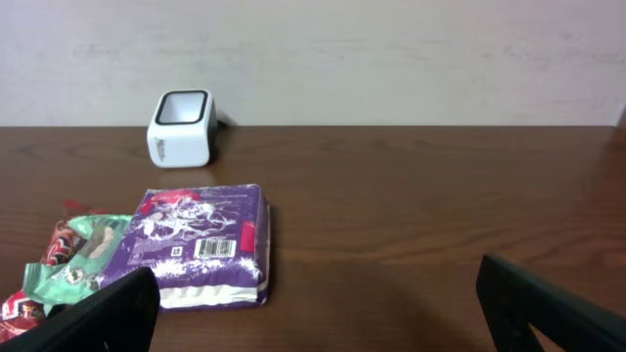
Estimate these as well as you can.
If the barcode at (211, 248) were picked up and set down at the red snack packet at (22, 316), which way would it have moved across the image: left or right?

left

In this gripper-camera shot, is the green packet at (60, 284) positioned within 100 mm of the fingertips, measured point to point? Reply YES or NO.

NO

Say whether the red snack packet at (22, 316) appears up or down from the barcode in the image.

down

